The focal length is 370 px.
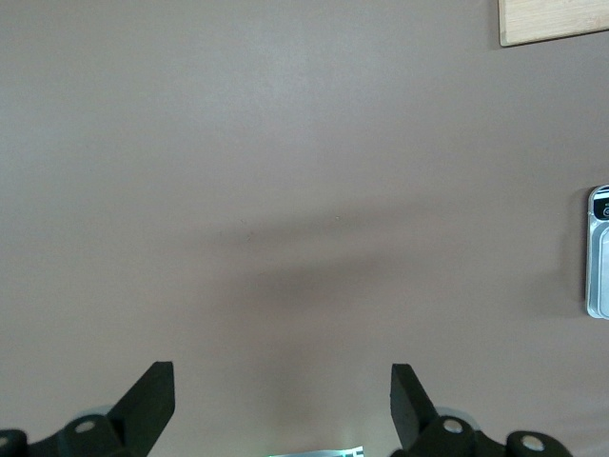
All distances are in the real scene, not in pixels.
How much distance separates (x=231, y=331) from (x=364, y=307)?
0.688 ft

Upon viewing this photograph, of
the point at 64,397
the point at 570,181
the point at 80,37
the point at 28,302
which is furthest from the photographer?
the point at 64,397

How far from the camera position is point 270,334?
0.57 metres

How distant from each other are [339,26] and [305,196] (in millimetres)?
223

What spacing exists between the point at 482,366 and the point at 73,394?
670mm

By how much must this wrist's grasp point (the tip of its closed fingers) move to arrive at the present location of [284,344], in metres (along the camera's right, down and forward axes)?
(-0.027, 0.113, 0.415)

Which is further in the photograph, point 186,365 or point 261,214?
point 186,365

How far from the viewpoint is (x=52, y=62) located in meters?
0.47

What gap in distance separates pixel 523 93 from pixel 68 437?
1.893 feet

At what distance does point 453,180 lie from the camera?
1.691 feet

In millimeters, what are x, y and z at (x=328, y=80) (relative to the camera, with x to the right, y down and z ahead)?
(28, -199, 482)

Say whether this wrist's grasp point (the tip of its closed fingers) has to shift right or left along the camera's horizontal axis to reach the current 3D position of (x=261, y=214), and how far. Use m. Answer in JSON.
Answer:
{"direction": "left", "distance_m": 0.056}

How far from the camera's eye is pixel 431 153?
506 mm

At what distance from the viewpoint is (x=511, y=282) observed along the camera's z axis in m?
0.56

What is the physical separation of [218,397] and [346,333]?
239 mm

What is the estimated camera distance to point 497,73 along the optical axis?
1.577ft

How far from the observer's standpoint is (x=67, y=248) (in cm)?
53.8

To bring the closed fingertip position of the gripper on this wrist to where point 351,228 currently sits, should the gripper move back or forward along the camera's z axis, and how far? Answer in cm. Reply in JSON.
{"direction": "forward", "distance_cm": 36.8}

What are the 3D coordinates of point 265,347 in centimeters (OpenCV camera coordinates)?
(-6.7, 18.0, 58.1)

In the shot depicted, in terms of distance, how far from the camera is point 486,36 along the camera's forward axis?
0.47m

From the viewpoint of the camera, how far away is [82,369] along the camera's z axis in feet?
1.94

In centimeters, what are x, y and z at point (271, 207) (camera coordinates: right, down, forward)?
(-5.1, -3.6, 52.4)

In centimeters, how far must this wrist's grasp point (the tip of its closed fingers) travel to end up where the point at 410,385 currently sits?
5.9

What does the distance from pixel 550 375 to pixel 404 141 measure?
0.45 meters

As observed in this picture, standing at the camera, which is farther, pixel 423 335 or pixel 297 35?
pixel 423 335

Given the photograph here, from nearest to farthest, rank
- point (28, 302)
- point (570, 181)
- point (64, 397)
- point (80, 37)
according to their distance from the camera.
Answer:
point (80, 37) → point (570, 181) → point (28, 302) → point (64, 397)
